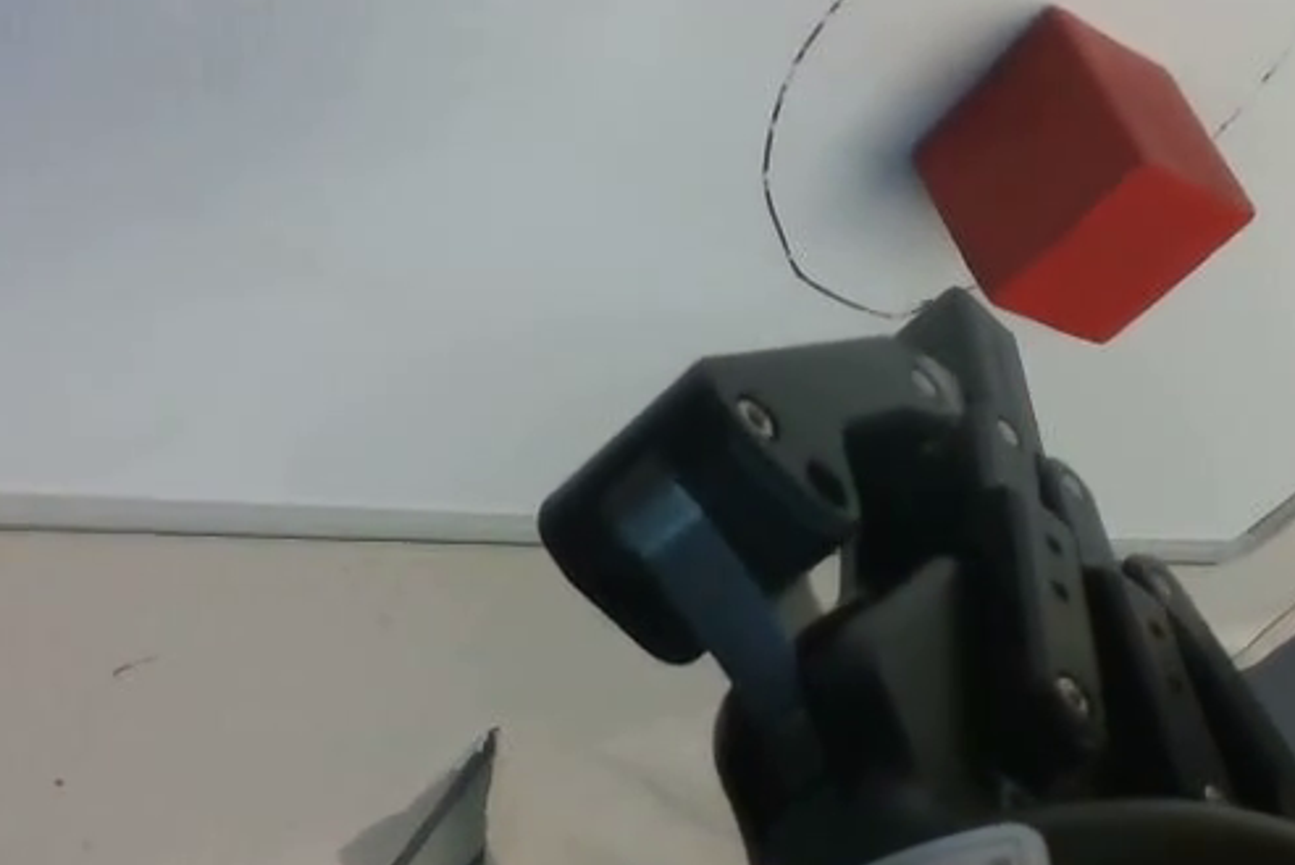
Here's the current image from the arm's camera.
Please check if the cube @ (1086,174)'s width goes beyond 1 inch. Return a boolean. true
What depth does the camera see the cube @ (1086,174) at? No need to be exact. 0.36 meters
